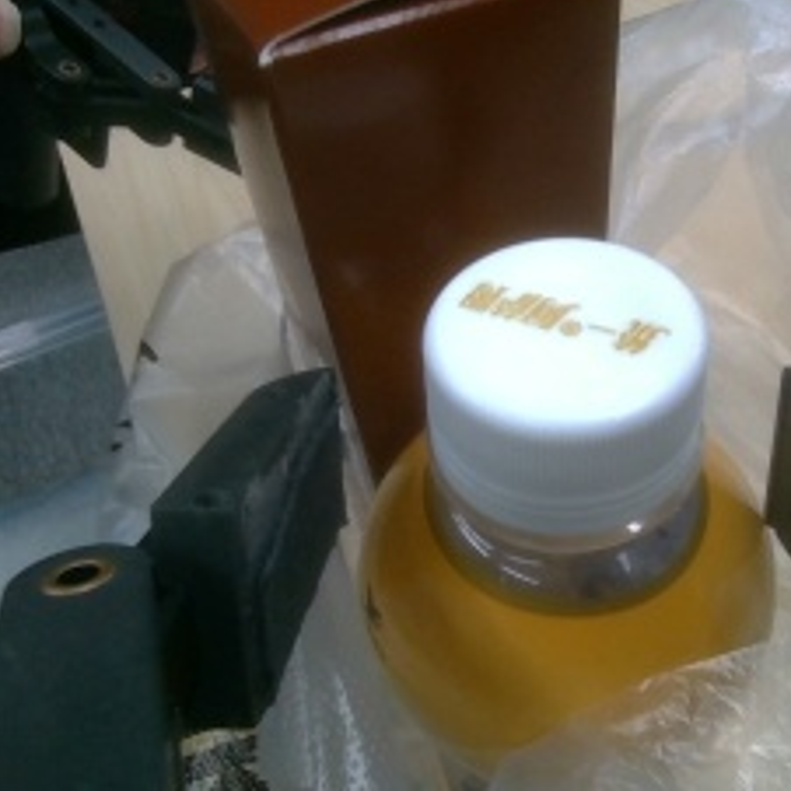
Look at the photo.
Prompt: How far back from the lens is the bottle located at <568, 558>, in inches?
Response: Close to 3.3 inches.

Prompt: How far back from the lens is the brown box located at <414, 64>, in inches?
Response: Close to 3.5 inches.

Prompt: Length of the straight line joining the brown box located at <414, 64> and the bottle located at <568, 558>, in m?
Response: Best guess: 0.059 metres.

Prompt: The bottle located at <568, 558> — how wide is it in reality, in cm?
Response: I'd put it at 4.1 centimetres.

